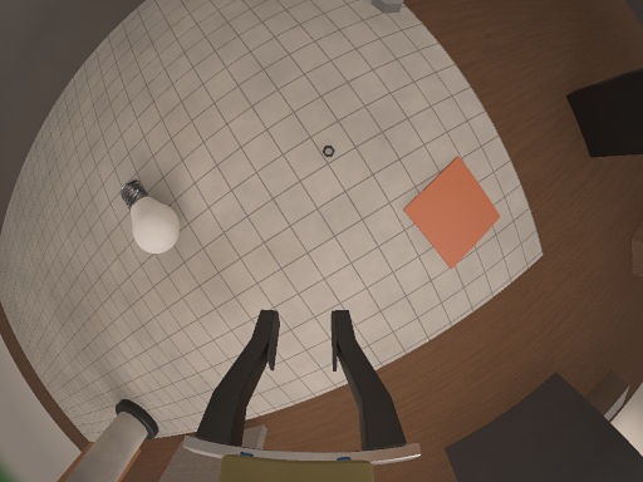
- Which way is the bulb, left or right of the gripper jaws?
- left
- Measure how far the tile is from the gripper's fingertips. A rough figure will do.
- 172 mm
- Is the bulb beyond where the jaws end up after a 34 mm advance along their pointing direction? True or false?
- true
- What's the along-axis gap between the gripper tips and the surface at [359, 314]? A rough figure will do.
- 69 mm
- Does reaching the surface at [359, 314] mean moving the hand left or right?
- right
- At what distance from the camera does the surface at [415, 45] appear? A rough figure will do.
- 196 mm
